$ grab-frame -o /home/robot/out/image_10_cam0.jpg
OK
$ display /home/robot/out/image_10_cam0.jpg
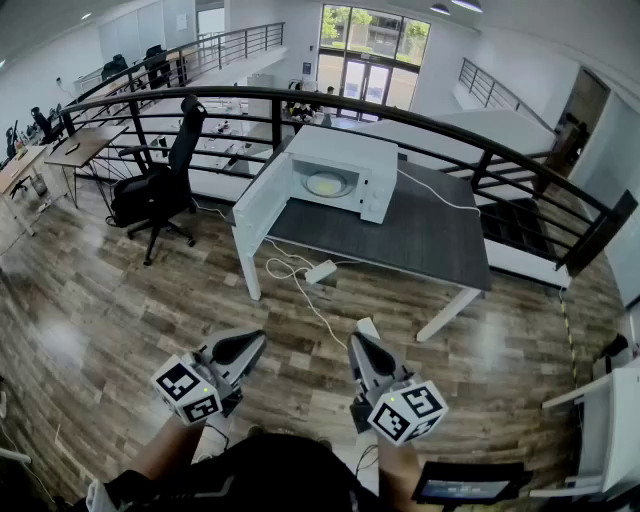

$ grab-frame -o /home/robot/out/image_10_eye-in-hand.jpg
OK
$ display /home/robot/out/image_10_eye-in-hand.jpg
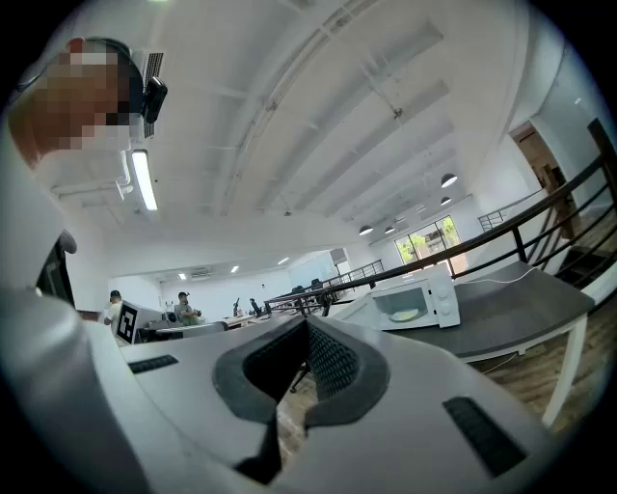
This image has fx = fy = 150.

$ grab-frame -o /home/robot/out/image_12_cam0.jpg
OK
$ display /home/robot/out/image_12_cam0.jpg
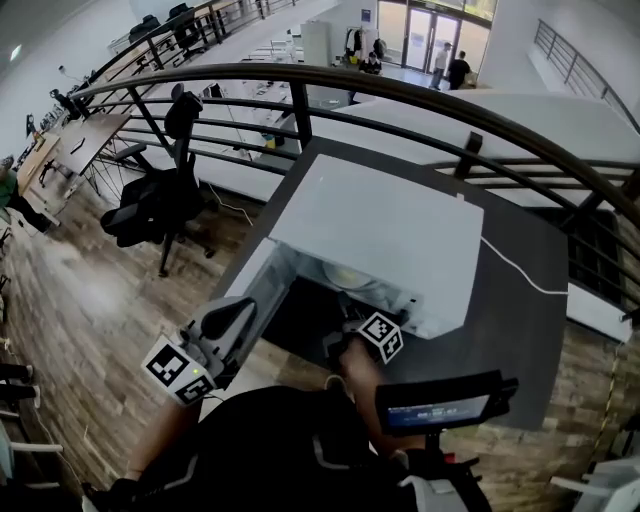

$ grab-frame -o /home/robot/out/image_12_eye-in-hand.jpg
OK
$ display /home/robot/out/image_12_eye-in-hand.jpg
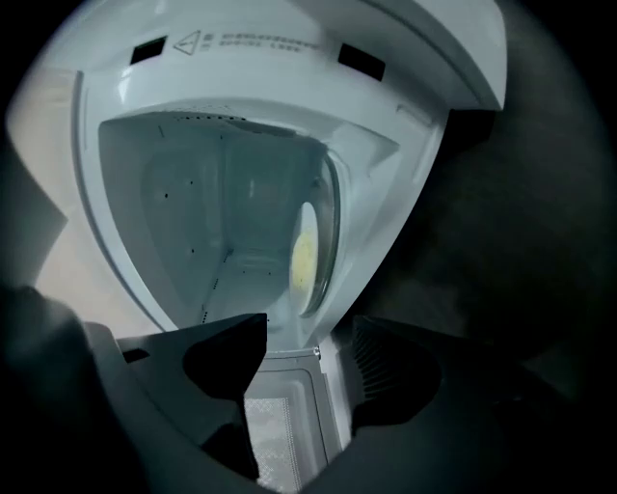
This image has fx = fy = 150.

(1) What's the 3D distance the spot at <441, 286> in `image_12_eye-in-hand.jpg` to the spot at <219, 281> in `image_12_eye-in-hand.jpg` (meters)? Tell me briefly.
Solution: It comes to 0.36 m.
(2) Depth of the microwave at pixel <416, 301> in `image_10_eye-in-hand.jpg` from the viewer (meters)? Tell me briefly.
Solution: Estimated at 0.74 m.
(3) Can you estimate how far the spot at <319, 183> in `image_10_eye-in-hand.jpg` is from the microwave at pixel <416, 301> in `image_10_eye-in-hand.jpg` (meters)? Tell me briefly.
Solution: That's roughly 4.23 m.
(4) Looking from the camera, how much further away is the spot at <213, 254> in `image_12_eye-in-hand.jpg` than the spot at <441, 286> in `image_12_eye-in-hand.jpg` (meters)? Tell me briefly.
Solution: Looks like 0.20 m.
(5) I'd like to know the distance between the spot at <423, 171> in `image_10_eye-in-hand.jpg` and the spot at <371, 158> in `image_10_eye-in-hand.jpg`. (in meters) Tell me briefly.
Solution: ~2.63 m
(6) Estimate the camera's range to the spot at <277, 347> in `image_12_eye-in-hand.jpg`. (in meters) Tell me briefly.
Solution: The depth is 0.22 m.
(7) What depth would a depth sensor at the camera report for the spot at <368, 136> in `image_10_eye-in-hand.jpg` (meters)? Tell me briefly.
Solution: Its depth is about 2.92 m.
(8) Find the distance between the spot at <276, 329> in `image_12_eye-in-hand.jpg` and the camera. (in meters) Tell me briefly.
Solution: I'd estimate 0.25 m.
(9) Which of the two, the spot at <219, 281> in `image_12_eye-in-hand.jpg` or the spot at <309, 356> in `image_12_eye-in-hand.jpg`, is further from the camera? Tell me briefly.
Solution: Farther: the spot at <219, 281> in `image_12_eye-in-hand.jpg`
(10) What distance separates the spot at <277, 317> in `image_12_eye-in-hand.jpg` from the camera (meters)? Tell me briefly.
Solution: Its depth is about 0.27 m.
